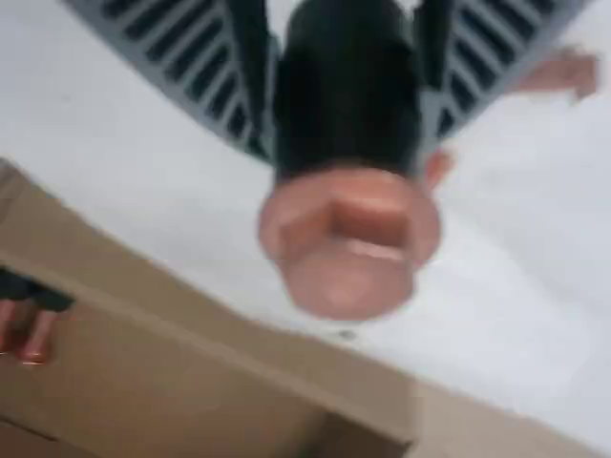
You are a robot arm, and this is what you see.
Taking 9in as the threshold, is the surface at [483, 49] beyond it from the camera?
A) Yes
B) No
B
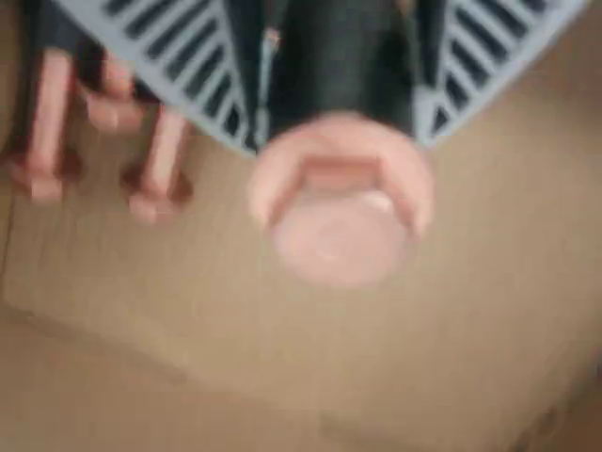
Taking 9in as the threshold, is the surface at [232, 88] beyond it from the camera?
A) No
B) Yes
A
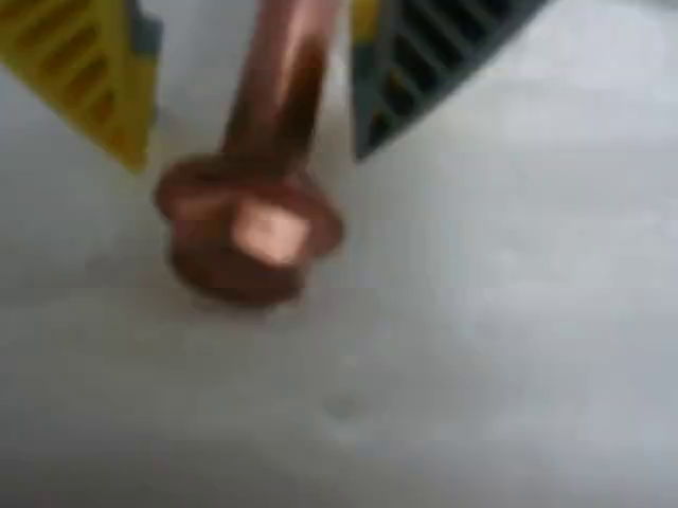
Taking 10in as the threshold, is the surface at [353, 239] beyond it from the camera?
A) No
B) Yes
A
